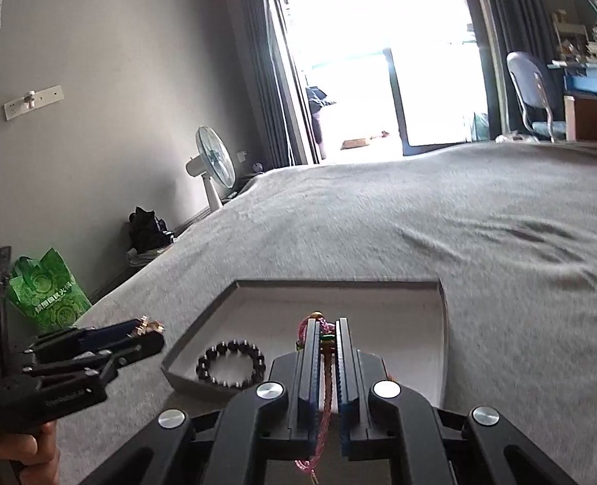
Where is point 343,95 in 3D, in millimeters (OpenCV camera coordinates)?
(408, -1413, 2765)

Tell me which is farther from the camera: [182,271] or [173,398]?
[182,271]

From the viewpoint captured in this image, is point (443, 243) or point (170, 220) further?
point (170, 220)

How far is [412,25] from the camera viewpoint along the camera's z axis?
202.4 cm

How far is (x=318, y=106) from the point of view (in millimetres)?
2815

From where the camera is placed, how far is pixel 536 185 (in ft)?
1.928

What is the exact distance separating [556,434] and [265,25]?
9.178ft

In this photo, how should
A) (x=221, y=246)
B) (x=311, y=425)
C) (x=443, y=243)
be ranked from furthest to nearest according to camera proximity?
(x=221, y=246) → (x=443, y=243) → (x=311, y=425)

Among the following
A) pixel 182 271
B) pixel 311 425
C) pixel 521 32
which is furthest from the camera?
pixel 521 32

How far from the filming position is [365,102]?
2.675 m

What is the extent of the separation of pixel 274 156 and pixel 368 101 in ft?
3.325

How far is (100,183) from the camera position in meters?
1.402

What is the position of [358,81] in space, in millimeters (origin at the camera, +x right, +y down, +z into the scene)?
(526, -1497, 2603)

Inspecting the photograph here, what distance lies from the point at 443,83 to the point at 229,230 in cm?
233.8

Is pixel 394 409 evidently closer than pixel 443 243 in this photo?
Yes

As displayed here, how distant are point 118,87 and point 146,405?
1779 mm

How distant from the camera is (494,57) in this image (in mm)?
1702

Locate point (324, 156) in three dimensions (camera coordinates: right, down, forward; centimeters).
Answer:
(24.8, -84.3, 301.1)

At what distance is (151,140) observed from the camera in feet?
5.547

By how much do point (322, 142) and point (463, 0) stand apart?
1.894m

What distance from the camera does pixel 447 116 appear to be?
2.301 meters

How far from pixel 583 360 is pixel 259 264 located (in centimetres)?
51.5

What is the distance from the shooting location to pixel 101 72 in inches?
51.30
